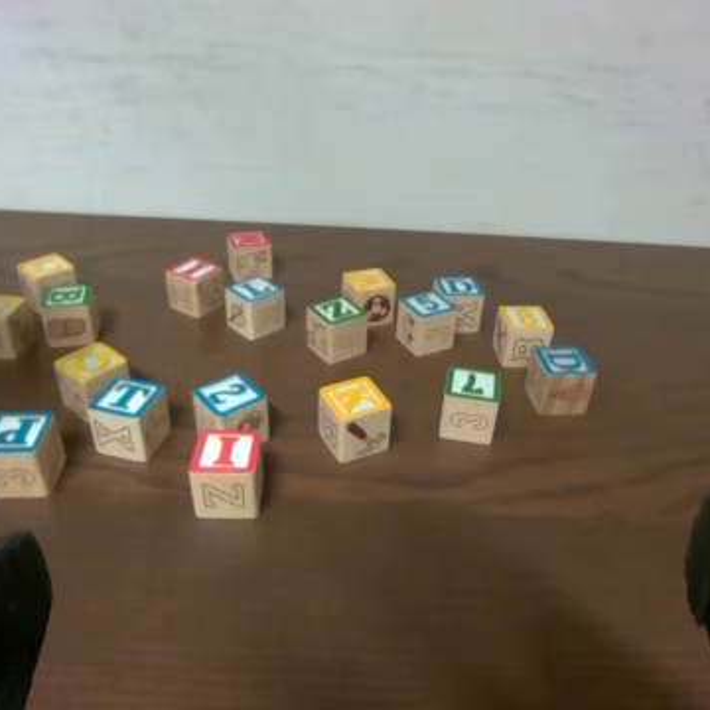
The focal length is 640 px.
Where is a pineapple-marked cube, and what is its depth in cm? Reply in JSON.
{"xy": [133, 405], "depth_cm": 32.5}
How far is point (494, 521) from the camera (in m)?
0.311
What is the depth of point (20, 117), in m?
0.567
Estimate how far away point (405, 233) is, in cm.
60.4
